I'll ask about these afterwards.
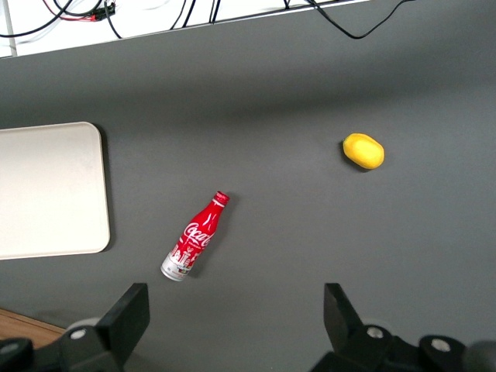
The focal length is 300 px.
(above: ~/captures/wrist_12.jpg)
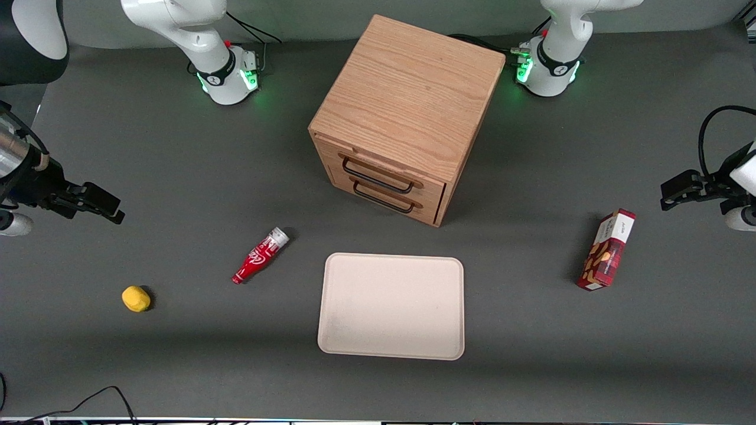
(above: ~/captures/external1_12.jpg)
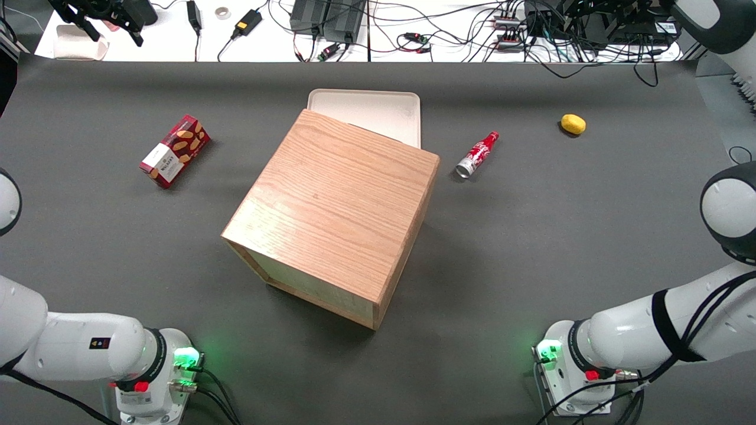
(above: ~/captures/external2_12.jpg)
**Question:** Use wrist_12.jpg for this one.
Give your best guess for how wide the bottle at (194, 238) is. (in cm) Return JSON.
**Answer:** {"estimate_cm": 5.2}

